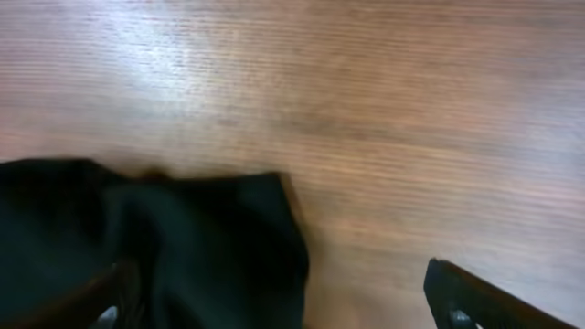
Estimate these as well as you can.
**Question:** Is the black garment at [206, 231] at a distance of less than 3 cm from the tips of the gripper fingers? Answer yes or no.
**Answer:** No

